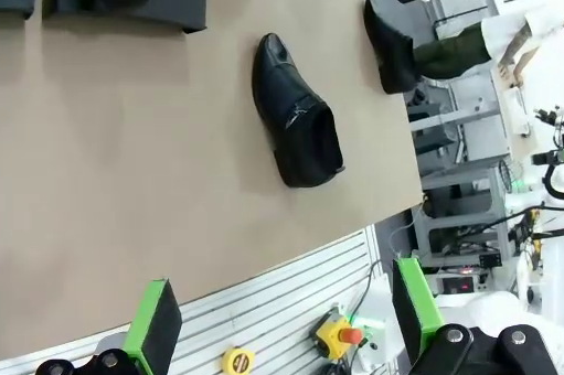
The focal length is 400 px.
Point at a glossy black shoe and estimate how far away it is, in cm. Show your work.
Position in the image: (297, 119)
Opposite edges: (267, 34), (320, 184)
Span in the image = √((320 - 267)² + (184 - 34)²) = 159 px
Physical span ≈ 26.9 cm
Depth = focal length · physical span / span in the image = 400 · 26.9 / 159 = 67.7 cm
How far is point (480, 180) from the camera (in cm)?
258.6
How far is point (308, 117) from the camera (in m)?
0.615
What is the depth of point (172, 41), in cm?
55.9
